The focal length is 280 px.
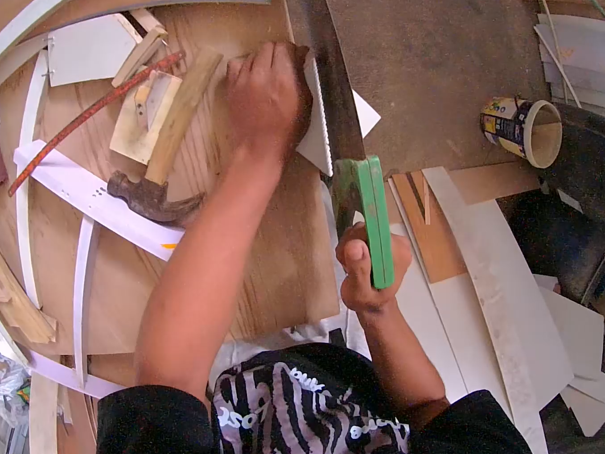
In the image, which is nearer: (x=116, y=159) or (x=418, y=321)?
(x=116, y=159)

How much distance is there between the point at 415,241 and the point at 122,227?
3.517 feet

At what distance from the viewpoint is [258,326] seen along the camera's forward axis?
0.465 meters

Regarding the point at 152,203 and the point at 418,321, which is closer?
the point at 152,203

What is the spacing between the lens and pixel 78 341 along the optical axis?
359 millimetres

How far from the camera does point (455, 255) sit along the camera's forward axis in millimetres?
1022

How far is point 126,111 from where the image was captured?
0.844 ft

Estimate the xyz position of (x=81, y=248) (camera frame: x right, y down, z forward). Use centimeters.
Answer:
(-30.5, 2.7, 28.7)

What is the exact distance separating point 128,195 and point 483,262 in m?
1.218

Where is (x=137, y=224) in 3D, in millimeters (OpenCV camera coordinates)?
(-203, -4, 294)

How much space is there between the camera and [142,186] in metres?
0.299

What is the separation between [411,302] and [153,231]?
992mm

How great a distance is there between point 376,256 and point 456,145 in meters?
1.226

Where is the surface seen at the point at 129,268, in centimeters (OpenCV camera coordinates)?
(-28.1, 6.5, 37.9)

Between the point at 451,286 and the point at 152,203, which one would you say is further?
the point at 451,286

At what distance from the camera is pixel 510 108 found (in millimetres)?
897

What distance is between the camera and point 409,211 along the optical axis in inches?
45.44

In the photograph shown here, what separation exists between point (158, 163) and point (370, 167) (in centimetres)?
24.0

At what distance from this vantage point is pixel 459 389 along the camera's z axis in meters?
0.743

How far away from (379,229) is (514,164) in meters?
1.391

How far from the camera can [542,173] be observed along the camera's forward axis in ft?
3.335
